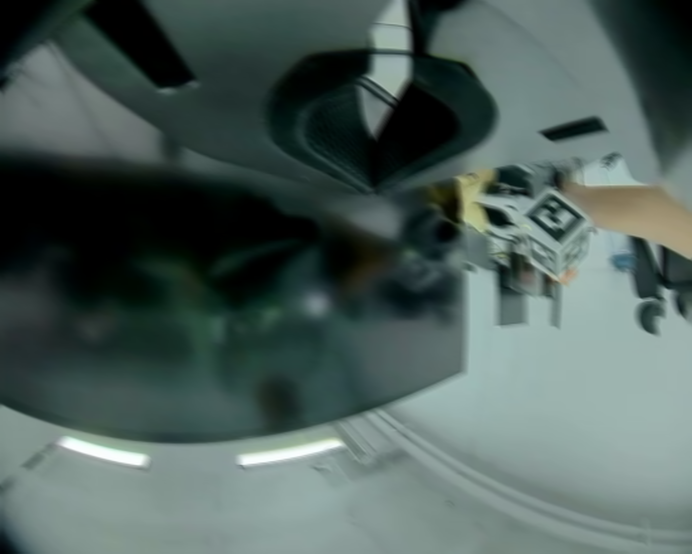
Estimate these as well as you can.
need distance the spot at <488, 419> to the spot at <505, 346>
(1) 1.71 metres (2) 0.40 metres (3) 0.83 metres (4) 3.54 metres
3
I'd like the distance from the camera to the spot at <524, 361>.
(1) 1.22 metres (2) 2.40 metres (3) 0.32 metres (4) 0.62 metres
1
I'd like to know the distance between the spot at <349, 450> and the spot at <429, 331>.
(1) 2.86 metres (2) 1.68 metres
1
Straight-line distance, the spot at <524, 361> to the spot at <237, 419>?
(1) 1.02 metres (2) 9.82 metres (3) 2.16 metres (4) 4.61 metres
3
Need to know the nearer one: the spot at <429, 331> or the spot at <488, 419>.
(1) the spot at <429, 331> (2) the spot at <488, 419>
1
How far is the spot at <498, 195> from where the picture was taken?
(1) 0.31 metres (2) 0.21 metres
2
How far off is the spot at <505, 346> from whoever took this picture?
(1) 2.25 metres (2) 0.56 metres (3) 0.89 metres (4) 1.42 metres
4
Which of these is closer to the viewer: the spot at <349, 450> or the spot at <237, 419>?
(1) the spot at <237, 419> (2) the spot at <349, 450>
1
